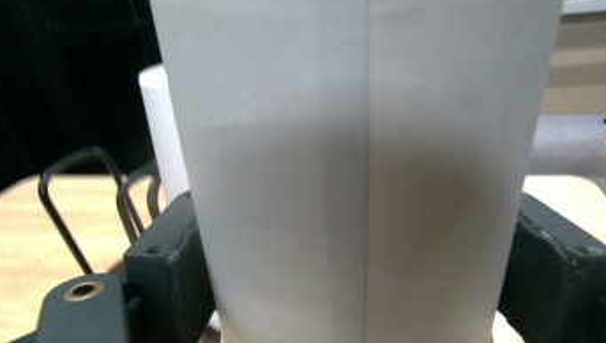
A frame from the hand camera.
- estimated depth of the cup seen at (361,168): 0.05 m
- real distance the cup seen at (361,168) to the point at (11,98): 1.53 m
- the point at (4,99) distance from lens: 1.23 m
- depth at the point at (580,87): 1.34 m
- the point at (545,142) or the point at (37,160) in front: the point at (37,160)
- nearest pick (the point at (366,80), the point at (11,98)): the point at (366,80)
- 3D dist the point at (37,160) to the point at (423,165): 1.58 m
